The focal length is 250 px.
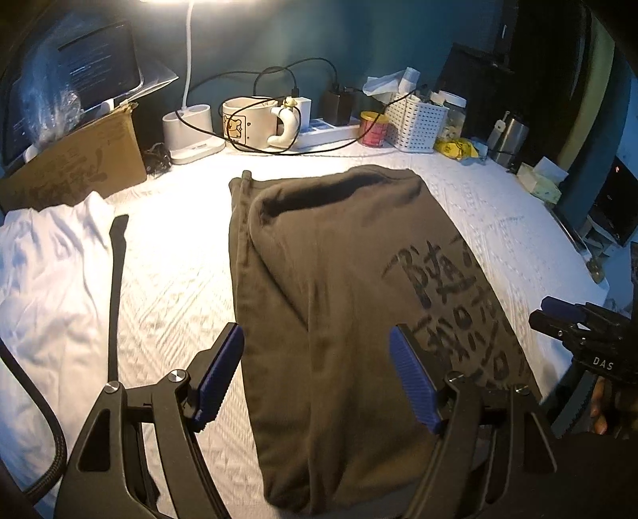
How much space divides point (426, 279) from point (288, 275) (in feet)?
0.43

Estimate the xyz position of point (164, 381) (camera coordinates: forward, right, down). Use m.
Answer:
(0.066, -0.053, 0.041)

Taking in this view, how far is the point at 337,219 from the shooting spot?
256 mm

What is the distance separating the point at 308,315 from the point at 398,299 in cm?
8.1

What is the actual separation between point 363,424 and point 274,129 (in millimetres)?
424

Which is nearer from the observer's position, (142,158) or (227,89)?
(142,158)

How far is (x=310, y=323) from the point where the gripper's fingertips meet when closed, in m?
0.04

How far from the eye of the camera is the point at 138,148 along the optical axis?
25.3cm

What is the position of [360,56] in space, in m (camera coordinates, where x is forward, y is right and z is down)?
(0.331, 0.081, -0.390)

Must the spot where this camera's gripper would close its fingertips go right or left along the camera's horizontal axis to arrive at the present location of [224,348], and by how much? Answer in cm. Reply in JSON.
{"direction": "left", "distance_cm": 3.9}

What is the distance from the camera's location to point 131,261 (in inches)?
8.13

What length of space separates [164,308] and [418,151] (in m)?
0.51

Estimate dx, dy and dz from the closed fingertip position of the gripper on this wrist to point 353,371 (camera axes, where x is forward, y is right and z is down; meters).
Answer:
(0.014, 0.024, 0.033)

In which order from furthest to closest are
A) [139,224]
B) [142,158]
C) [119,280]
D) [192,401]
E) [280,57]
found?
[280,57]
[142,158]
[139,224]
[119,280]
[192,401]

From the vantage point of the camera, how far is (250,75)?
33.4 cm

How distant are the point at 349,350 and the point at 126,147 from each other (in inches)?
14.53

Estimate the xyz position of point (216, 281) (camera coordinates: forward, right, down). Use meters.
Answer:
(0.209, -0.091, 0.015)

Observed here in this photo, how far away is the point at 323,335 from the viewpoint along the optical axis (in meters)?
0.16

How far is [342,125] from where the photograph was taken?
0.42 meters

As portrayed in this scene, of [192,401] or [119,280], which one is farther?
[119,280]

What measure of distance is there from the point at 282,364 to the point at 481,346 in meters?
0.18

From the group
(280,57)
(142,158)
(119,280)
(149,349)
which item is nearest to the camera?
(149,349)

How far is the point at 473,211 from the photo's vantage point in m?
0.34

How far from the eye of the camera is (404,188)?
306 millimetres

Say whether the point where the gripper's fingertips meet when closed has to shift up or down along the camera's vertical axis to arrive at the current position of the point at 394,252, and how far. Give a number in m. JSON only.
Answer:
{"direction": "up", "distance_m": 0.046}

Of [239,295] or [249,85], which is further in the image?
[249,85]

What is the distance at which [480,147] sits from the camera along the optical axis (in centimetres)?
48.8
